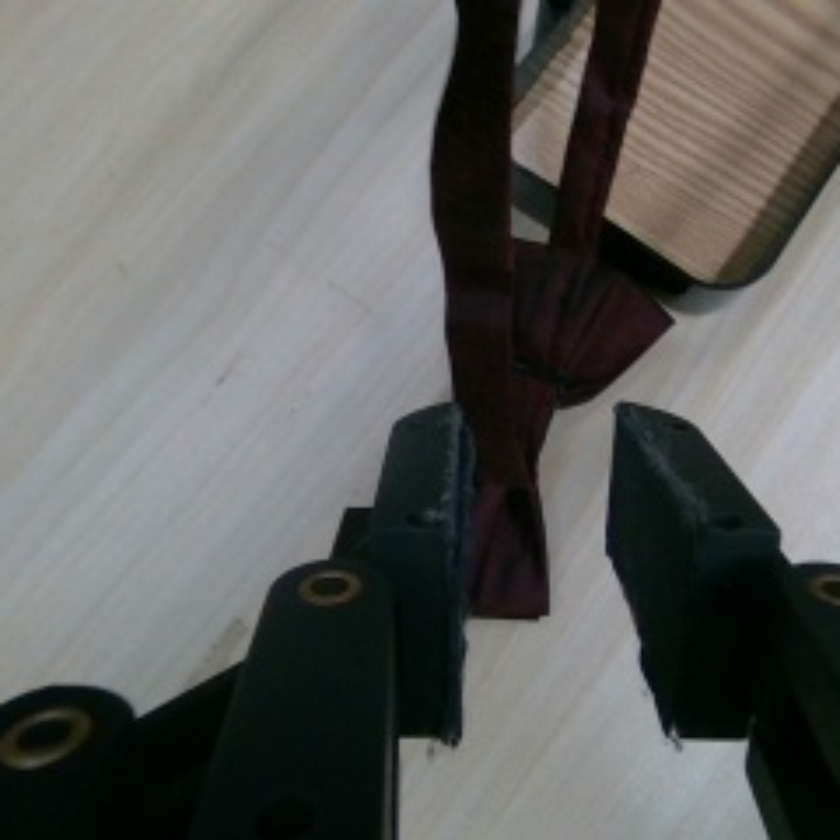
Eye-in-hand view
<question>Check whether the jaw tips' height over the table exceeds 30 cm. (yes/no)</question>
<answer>no</answer>
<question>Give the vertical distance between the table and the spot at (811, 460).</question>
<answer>approximately 0.0 cm</answer>
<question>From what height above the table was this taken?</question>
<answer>approximately 24.6 cm</answer>
